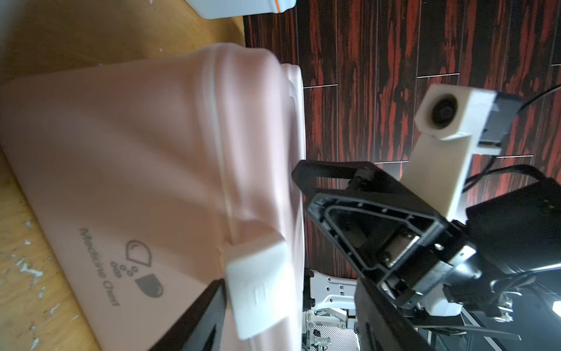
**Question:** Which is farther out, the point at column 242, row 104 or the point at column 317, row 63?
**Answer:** the point at column 317, row 63

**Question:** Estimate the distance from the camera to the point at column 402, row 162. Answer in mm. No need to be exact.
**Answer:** 608 mm

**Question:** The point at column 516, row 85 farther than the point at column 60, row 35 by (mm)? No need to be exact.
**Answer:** 396 mm

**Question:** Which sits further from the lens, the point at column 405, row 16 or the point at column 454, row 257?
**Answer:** the point at column 405, row 16

